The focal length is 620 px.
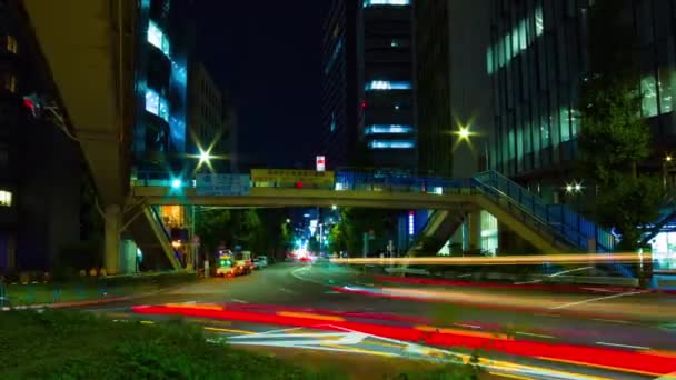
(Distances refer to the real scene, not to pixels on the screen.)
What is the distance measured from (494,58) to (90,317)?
4627 cm

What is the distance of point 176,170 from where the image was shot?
73000 millimetres

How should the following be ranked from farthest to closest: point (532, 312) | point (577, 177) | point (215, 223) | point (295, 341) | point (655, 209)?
point (215, 223), point (577, 177), point (655, 209), point (532, 312), point (295, 341)

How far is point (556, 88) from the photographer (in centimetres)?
4062

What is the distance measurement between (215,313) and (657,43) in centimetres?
2628

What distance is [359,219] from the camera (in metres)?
67.2

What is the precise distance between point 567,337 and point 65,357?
9623 millimetres

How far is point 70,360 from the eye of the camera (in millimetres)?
7074

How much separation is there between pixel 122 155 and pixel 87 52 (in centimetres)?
1282

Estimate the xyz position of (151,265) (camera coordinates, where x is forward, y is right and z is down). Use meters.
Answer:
(48.38, -14.47, 5.83)

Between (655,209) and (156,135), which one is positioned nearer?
(655,209)

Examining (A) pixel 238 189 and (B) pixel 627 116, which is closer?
(B) pixel 627 116

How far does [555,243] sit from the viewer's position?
112 ft

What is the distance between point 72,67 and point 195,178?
2291 centimetres

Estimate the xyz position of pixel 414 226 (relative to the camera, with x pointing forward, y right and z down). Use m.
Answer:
(69.00, 8.44, 4.01)

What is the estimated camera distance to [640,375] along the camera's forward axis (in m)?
8.96

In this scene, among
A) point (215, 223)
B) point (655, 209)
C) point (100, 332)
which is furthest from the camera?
point (215, 223)

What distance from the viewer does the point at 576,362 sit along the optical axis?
9.90 meters

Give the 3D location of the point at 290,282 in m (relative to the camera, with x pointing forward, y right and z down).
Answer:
(39.59, -3.01, 5.91)

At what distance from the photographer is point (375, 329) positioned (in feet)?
48.5

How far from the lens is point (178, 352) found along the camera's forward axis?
24.2 feet

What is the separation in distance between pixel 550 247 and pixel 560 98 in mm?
11104

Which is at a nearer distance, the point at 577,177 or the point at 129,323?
the point at 129,323
